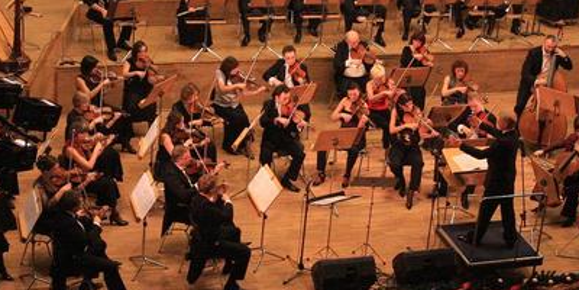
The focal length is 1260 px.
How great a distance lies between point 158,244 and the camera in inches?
494

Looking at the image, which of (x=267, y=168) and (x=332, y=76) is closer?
(x=267, y=168)

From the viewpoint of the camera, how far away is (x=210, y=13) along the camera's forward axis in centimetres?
1585

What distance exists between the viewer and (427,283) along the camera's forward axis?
11810 millimetres

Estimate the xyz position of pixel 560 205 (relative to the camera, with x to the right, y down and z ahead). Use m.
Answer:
(2.96, 0.66, 13.63)

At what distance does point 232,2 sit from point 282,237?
507cm

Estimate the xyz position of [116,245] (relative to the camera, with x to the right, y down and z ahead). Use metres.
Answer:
(-1.70, 0.99, 12.48)

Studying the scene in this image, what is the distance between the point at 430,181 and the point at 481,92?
9.71 feet

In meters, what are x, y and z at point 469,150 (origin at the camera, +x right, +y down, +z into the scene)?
(1.69, 0.05, 11.73)

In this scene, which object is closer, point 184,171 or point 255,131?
point 184,171

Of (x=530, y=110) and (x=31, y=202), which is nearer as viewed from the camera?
(x=31, y=202)

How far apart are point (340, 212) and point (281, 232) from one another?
84 cm

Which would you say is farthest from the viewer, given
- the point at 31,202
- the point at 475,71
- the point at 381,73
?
the point at 475,71

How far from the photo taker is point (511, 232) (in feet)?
39.5

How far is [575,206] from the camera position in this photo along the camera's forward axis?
1330 cm

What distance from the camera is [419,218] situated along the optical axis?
43.9 feet

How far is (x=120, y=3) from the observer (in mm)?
15165

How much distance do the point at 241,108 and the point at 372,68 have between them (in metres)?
1.58

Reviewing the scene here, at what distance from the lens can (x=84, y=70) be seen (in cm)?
1372

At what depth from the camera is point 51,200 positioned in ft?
36.2

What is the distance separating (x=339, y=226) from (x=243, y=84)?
2.12m

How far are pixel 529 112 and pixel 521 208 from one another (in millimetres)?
1457

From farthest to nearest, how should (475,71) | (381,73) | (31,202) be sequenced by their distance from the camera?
(475,71), (381,73), (31,202)
